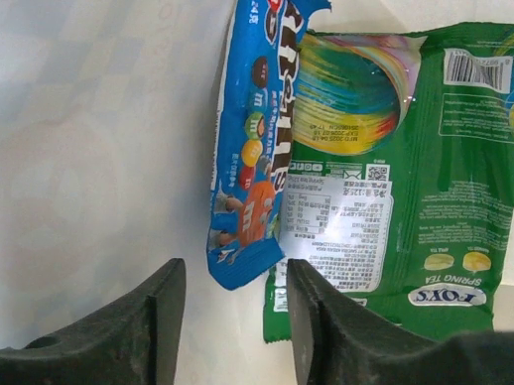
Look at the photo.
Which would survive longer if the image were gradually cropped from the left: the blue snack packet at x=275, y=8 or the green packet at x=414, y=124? The green packet
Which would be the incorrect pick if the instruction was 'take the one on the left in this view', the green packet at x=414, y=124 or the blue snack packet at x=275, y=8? The green packet
